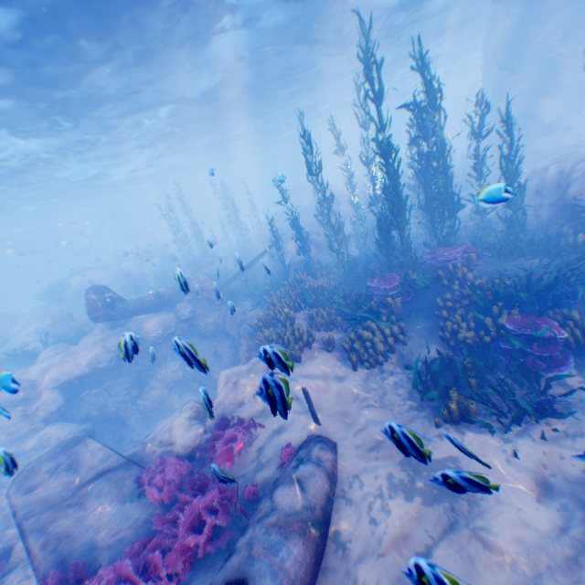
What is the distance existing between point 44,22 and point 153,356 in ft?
39.5

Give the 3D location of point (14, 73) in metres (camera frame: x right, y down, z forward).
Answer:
(-11.49, -9.04, 12.08)

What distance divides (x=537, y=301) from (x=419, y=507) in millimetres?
6164

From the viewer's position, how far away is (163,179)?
4984 centimetres

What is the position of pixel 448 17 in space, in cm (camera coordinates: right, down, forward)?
(1107, -1951, 2078)

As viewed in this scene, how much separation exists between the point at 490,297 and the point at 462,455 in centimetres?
442

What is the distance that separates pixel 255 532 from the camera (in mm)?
4395

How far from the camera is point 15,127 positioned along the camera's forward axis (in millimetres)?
16484

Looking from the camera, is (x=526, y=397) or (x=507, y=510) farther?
(x=526, y=397)

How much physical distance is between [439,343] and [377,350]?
65.0 inches

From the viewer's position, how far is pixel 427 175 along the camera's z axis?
33.3 feet

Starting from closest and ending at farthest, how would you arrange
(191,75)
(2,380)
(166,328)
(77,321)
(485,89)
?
1. (2,380)
2. (166,328)
3. (191,75)
4. (77,321)
5. (485,89)

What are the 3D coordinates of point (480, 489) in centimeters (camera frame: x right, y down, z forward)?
(195, 204, 303)

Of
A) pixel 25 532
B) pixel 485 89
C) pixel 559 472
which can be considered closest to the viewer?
pixel 559 472

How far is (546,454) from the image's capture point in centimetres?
488

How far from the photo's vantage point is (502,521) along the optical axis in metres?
4.21

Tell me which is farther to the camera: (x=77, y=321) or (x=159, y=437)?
(x=77, y=321)

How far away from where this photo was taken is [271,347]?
360 centimetres

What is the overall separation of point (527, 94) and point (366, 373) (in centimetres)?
2667

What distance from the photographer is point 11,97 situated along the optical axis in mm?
13609

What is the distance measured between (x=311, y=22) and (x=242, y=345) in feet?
56.3

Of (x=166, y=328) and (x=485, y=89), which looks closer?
(x=166, y=328)

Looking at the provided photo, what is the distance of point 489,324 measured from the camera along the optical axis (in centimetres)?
707
